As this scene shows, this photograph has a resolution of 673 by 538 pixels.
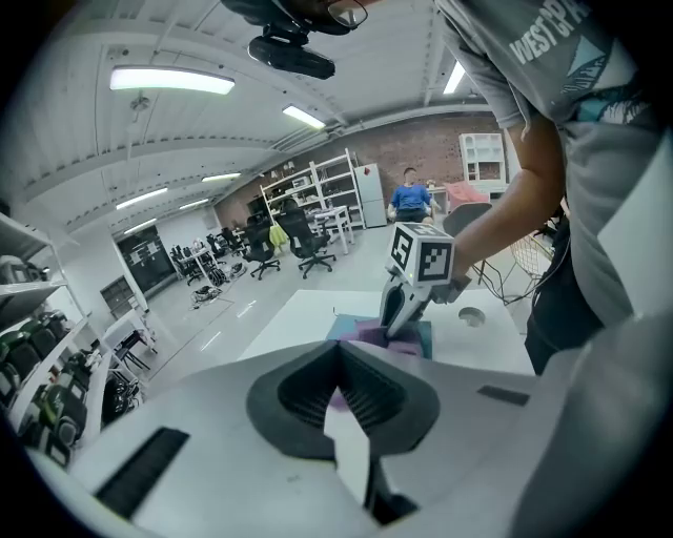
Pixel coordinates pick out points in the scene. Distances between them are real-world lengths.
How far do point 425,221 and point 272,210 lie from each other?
4528mm

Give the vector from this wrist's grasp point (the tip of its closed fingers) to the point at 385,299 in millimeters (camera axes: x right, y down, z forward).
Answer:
(86, 12, 179)

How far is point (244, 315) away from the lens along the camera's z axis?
6.144 feet

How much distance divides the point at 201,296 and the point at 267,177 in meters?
3.992

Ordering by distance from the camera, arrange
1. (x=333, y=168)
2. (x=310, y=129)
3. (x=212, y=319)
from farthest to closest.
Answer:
1. (x=333, y=168)
2. (x=310, y=129)
3. (x=212, y=319)

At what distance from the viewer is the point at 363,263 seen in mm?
2353

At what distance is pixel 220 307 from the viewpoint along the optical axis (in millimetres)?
2215

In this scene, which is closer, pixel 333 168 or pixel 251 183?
pixel 333 168

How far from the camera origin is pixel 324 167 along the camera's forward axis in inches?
150.23

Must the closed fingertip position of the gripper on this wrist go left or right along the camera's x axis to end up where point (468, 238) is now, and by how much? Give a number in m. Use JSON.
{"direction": "right", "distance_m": 0.198}

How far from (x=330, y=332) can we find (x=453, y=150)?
4.761 m

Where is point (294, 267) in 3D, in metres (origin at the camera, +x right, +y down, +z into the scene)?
(-0.750, 0.035, 2.864)

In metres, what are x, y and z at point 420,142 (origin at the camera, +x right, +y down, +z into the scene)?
(2.035, -2.981, 2.998)

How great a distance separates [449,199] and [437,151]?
1350mm

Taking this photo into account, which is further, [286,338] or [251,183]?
[251,183]

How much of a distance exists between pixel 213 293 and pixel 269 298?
4.894 ft

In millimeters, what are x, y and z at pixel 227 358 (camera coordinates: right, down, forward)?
(-1081, 937, 1274)

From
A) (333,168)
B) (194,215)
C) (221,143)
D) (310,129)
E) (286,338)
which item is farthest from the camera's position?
(194,215)

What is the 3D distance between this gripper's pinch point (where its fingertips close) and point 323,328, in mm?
275

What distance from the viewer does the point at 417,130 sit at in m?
2.869

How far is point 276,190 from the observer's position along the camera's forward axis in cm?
451.1

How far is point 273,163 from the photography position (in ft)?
14.015

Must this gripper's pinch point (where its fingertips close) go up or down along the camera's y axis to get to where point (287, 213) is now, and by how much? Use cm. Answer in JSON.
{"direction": "up", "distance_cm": 72.1}

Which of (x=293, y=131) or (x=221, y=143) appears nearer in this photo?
(x=221, y=143)

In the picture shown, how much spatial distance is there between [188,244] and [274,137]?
480.9 cm

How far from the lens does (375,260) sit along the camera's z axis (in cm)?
235.0

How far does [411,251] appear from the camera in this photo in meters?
0.189
